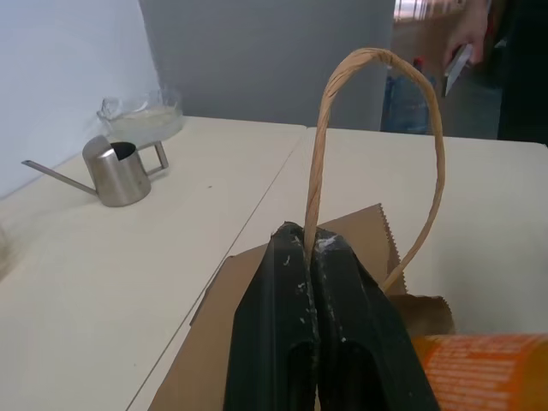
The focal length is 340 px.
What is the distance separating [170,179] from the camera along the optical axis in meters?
0.56

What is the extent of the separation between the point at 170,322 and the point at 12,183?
43.9cm

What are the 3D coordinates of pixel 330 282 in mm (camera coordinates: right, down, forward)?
(11, 15, 66)

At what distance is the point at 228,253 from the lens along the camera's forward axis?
403 mm

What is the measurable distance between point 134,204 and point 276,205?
216 millimetres

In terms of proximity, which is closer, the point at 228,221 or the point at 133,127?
the point at 228,221

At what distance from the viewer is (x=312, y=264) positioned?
7.4 centimetres

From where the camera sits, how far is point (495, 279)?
33.4 centimetres

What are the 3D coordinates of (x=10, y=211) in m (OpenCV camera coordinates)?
(-0.405, 0.009, 0.509)

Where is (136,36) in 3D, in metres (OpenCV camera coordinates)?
(-0.314, -0.387, 0.759)

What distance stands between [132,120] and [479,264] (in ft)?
1.98

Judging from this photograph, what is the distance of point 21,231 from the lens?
1.526ft

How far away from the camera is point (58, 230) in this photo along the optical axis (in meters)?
0.46

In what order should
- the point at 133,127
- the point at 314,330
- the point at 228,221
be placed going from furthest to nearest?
the point at 133,127 → the point at 228,221 → the point at 314,330

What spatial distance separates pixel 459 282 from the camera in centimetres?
33.5

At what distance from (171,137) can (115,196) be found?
248mm

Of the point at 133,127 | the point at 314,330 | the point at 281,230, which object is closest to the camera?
the point at 314,330

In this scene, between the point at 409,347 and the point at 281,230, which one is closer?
the point at 409,347

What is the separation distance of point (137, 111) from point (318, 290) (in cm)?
78.3

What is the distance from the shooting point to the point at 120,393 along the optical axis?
27.0cm

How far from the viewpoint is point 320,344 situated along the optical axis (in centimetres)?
6.2

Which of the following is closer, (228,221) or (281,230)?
(281,230)

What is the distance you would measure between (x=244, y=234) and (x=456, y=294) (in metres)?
0.24
